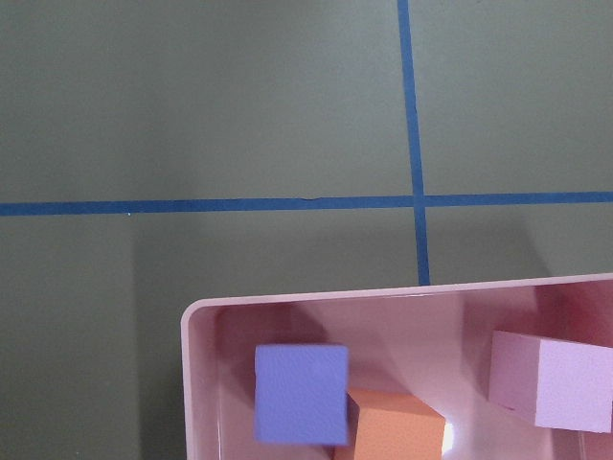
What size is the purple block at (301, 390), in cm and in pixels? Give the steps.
Physical size ≈ 6.4 cm
Opposite edges: (300, 443), (302, 345)
Size in the image = √((302 − 300)² + (443 − 345)²) = 98 px
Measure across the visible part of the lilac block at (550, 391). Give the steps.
Physical size ≈ 6.2 cm
Opposite edges: (546, 427), (557, 340)
Size in the image = √((557 − 546)² + (427 − 340)²) = 88 px
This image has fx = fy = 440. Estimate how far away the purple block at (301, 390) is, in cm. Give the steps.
Distance from the camera = focal length × physical size ÷ size in the image = 440 × 6.4 ÷ 98 = 28.7 cm
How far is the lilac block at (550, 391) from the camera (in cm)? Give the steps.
Distance from the camera = focal length × physical size ÷ size in the image = 440 × 6.2 ÷ 88 = 31.0 cm
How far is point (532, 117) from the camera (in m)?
0.411
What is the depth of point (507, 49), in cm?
41.5
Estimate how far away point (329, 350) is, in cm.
30.6
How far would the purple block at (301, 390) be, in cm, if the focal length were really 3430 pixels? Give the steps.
Distance from the camera = focal length × physical size ÷ size in the image = 3430 × 6.4 ÷ 98 = 224.0 cm
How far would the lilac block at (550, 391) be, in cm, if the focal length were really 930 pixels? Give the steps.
Distance from the camera = focal length × physical size ÷ size in the image = 930 × 6.2 ÷ 88 = 65.5 cm
